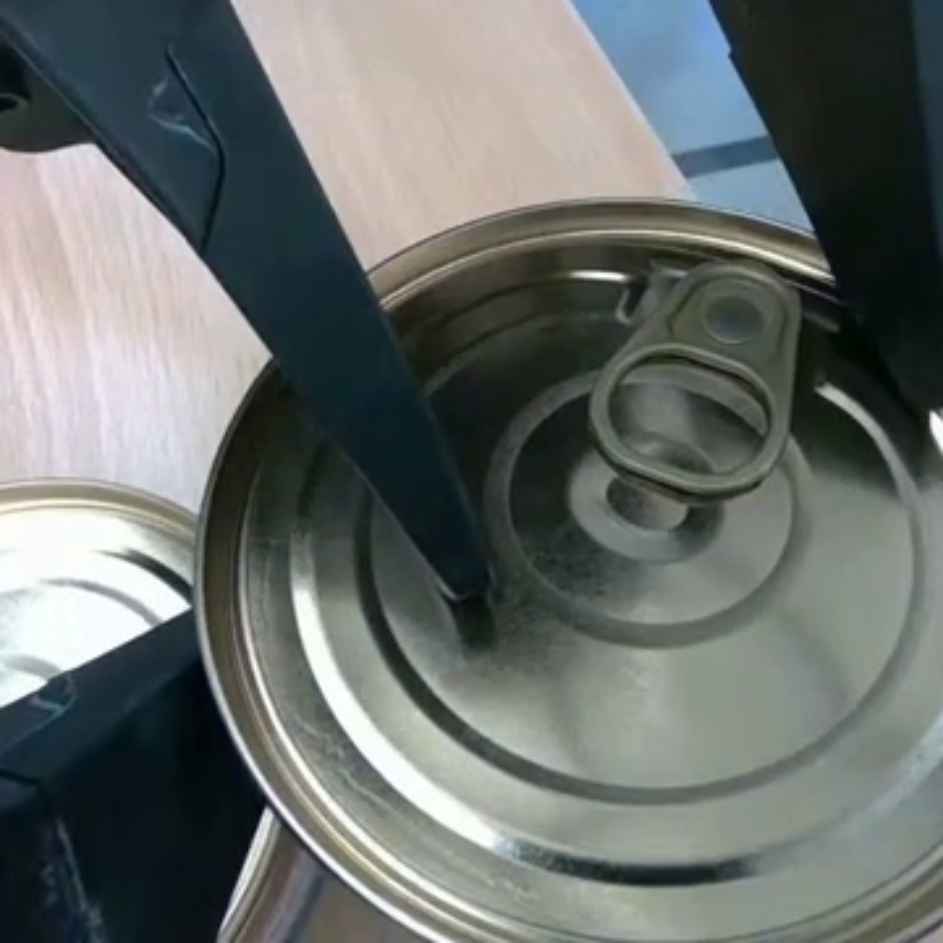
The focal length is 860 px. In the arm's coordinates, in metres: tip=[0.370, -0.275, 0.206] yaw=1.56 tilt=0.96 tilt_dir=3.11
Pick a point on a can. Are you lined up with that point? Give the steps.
Can: pixel (729, 737)
Where the gripper would land if lowered straight down: (646, 618)
Error right in the image ≈ 0.004 m
Error up in the image ≈ -0.022 m
Image right, in the arm's axes = (cos(yaw), sin(yaw)) = (cos(1.56), sin(1.56)) = (0.011, 1.000)
Image up, in the arm's axes = (-sin(yaw), cos(yaw)) = (-1.000, 0.011)
Move = error right · image right + error up · image up = 0.004 · (0.011, 1.000) + (-0.022) · (-1.000, 0.011) = (0.022, 0.004) m
New position = tip + move = (0.370, -0.275) + (0.022, 0.004) = (0.392, -0.271) m
Length of the move = √(0.022² + 0.004²) = 0.022 m
Lined up (within 0.02 m)? 0.022 ≥ 0.02, so no
